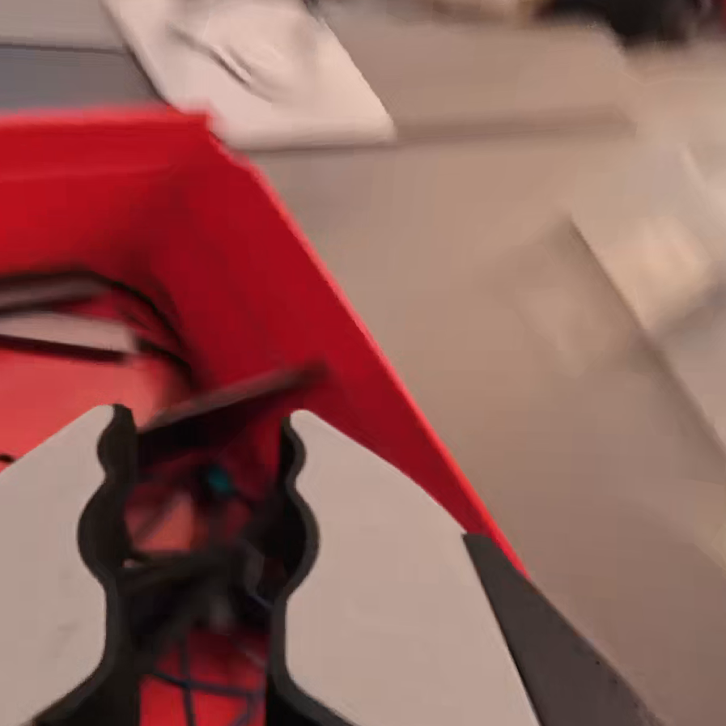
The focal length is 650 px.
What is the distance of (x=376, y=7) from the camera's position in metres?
0.760

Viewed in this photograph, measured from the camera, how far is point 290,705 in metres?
0.065

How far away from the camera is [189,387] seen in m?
0.368

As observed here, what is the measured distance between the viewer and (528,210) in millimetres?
693

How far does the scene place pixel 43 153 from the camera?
0.953 feet

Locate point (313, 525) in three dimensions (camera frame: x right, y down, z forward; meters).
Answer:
(-0.008, 0.024, 0.093)

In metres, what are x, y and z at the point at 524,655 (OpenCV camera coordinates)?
(0.018, 0.034, 0.077)

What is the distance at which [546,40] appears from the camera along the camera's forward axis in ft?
3.093

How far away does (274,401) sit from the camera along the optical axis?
1.087 feet

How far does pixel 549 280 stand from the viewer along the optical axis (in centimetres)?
64.2

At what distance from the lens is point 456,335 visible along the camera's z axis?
531mm
